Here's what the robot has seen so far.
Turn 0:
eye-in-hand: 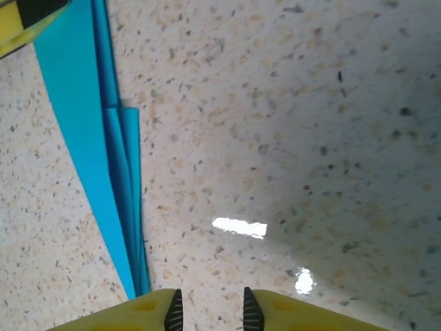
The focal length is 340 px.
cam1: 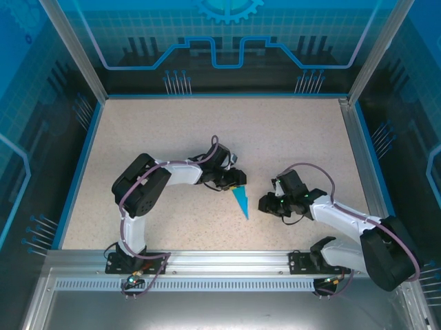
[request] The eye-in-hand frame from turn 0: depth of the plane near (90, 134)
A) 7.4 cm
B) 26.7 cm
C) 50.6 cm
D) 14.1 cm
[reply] D
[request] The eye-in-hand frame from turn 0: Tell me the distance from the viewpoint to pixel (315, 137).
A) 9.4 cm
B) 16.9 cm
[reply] A
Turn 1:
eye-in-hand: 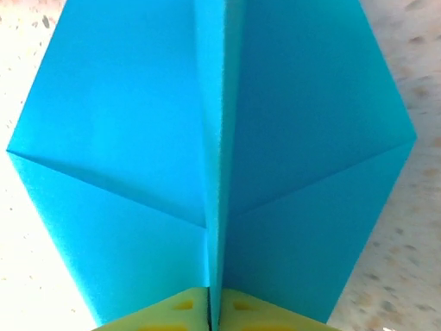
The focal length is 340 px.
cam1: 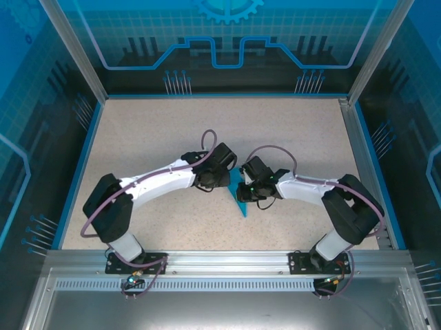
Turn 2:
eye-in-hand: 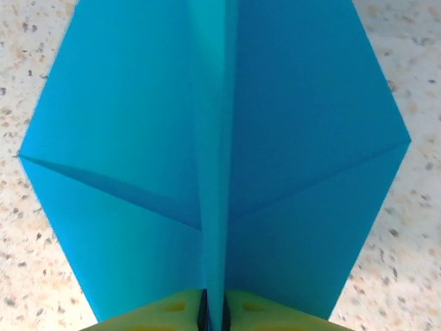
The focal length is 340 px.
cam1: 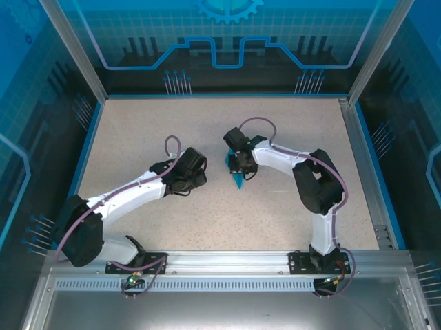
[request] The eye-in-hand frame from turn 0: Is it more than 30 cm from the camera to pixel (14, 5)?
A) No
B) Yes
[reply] A
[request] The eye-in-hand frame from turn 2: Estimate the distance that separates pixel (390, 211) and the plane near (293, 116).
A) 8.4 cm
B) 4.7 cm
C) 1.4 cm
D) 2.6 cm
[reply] B
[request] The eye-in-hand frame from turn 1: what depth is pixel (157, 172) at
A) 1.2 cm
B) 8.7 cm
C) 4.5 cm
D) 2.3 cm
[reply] B
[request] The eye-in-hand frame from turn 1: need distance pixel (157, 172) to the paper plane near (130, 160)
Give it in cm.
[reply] 0.8 cm
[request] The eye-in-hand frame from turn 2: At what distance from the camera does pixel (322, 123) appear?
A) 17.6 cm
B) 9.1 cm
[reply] B
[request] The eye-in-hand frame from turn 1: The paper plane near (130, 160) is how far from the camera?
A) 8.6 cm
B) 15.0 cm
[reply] A
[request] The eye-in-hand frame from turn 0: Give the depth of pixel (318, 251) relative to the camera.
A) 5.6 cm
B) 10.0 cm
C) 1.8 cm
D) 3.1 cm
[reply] B
